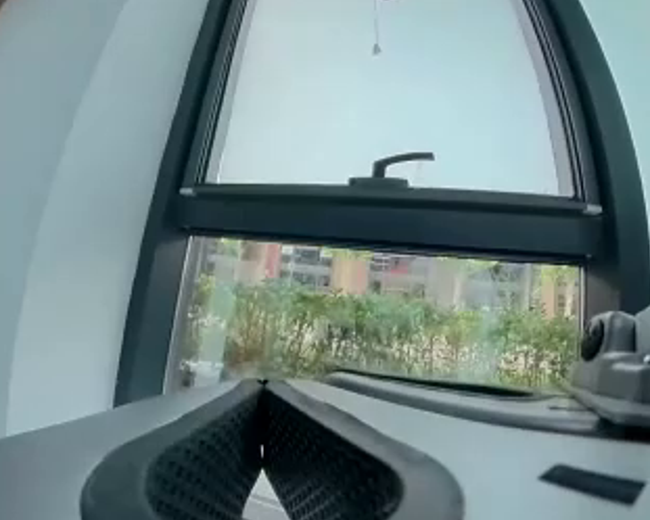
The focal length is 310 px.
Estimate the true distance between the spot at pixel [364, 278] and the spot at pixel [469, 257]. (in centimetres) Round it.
around 21 centimetres
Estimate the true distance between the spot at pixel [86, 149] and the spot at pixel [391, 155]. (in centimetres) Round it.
around 58 centimetres
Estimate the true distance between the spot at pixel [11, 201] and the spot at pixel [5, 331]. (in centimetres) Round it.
around 23 centimetres
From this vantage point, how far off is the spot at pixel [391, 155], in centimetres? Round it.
around 63 centimetres
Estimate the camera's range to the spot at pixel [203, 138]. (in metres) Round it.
around 0.66 metres
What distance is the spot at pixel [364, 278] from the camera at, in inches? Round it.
around 26 inches
